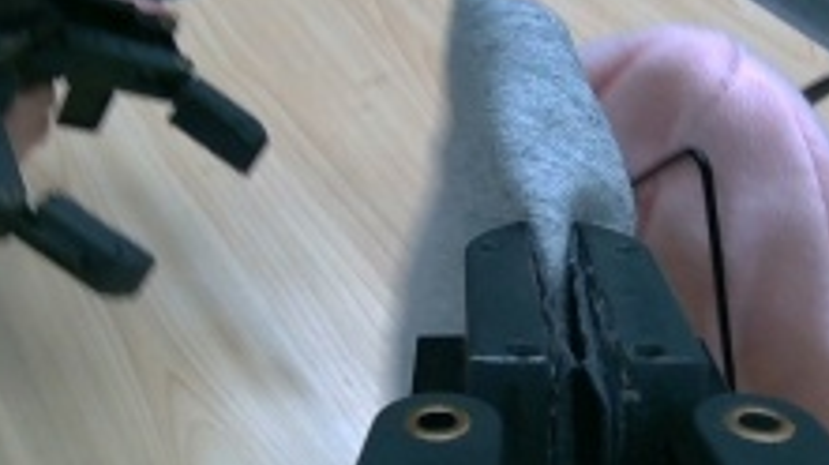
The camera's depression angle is 49°.
